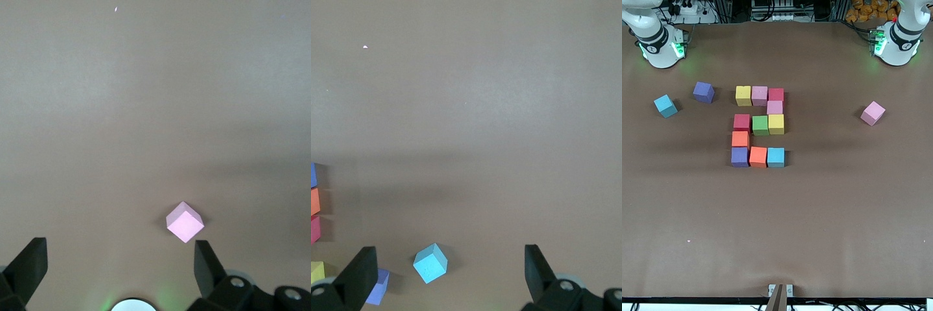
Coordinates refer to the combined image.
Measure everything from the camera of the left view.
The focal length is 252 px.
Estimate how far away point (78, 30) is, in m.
0.568
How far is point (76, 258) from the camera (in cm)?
70.2
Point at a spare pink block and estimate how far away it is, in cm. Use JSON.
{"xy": [184, 222], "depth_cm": 58.5}
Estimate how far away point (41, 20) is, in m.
0.569
